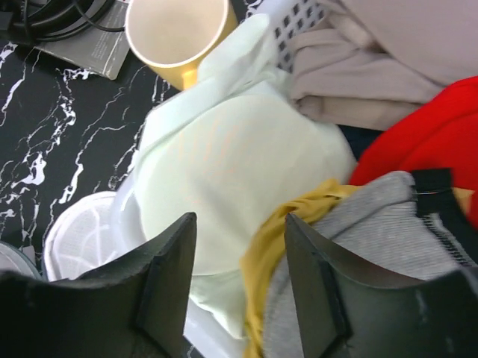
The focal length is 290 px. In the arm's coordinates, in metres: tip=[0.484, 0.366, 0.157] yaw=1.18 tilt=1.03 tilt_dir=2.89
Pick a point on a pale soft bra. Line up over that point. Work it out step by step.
Pale soft bra: pixel (239, 165)
Where the gripper would land: (255, 220)
Error right in the image ≈ -0.009 m
Error up in the image ≈ 0.036 m
Image right, in the arm's axes = (cos(yaw), sin(yaw)) = (cos(1.18), sin(1.18)) = (0.381, 0.925)
Image up, in the arm's axes = (-sin(yaw), cos(yaw)) = (-0.925, 0.381)
Move = error right · image right + error up · image up = -0.009 · (0.381, 0.925) + 0.036 · (-0.925, 0.381) = (-0.037, 0.005) m
New position = tip + move = (0.484, 0.366) + (-0.037, 0.005) = (0.447, 0.371) m
Distance to move = √((-0.037)² + 0.005²) = 0.037 m
Lined up to begin with (within 0.02 m)? 0.037 ≥ 0.02, so no
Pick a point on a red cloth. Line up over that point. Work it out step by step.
Red cloth: pixel (441, 142)
Where the gripper would land: (255, 220)
Error right in the image ≈ 0.106 m
Error up in the image ≈ 0.040 m
Image right, in the arm's axes = (cos(yaw), sin(yaw)) = (cos(1.18), sin(1.18)) = (0.381, 0.925)
Image up, in the arm's axes = (-sin(yaw), cos(yaw)) = (-0.925, 0.381)
Move = error right · image right + error up · image up = 0.106 · (0.381, 0.925) + 0.040 · (-0.925, 0.381) = (0.003, 0.113) m
New position = tip + move = (0.484, 0.366) + (0.003, 0.113) = (0.487, 0.479) m
Distance to move = √(0.003² + 0.113²) = 0.113 m
Lined up to begin with (within 0.02 m)? 0.113 ≥ 0.02, so no
